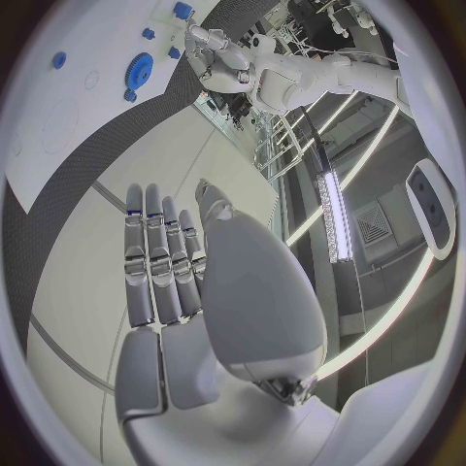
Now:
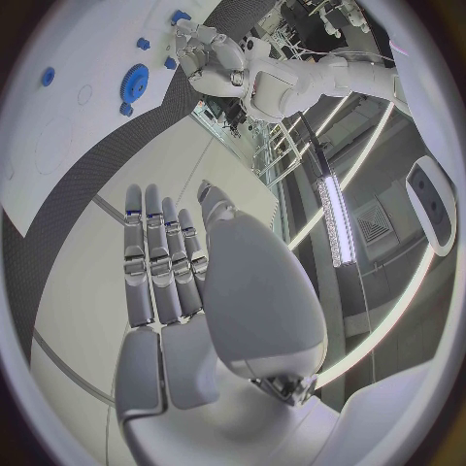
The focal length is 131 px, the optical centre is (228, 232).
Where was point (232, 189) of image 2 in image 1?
[233, 181]
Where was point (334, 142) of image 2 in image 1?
[337, 141]
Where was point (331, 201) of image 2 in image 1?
[330, 199]
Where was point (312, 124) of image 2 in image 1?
[315, 122]
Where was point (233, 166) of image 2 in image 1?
[234, 158]
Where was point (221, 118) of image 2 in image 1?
[224, 110]
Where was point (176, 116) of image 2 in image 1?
[178, 105]
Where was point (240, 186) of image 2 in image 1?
[240, 179]
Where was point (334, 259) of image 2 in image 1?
[331, 257]
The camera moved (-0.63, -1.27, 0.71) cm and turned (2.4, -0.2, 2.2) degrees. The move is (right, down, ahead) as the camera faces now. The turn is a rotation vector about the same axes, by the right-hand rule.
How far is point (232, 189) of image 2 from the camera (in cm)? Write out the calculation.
In image 1: (233, 181)
Lens distortion: too large to triangulate
Depth: about 134.4 cm
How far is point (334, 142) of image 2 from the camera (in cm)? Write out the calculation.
In image 1: (337, 141)
Lens distortion: too large to triangulate
Depth: about 274.3 cm
